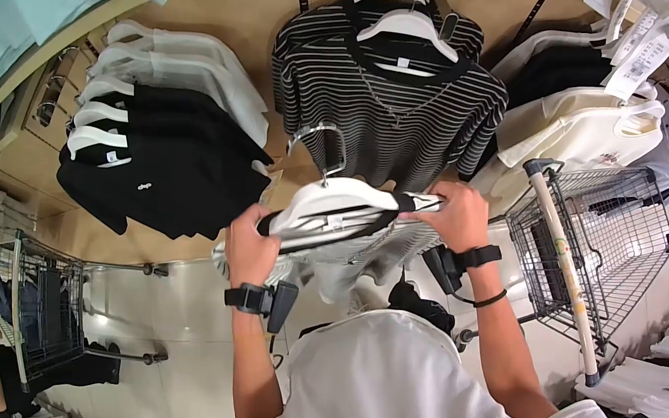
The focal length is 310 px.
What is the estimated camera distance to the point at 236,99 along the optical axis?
0.637 metres

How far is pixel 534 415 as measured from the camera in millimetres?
228

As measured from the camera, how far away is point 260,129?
2.574ft

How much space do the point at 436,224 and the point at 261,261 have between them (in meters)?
0.232

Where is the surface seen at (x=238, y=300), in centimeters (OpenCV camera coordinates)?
(-12.0, 10.9, 34.8)

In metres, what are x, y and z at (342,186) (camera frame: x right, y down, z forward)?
(0.009, -0.024, 0.337)

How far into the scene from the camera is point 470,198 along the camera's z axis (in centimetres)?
36.7

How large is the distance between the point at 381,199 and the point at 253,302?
20.1 cm

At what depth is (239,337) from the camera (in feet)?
1.141

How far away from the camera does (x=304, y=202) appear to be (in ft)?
1.134

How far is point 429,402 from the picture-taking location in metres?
0.240

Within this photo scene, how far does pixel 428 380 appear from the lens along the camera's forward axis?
0.282 metres

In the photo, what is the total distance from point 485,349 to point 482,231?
0.552 feet

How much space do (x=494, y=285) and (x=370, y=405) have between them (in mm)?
225

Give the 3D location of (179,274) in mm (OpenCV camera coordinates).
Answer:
(-793, 312, 1367)

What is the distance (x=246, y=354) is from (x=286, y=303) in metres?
0.089

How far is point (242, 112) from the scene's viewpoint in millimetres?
669
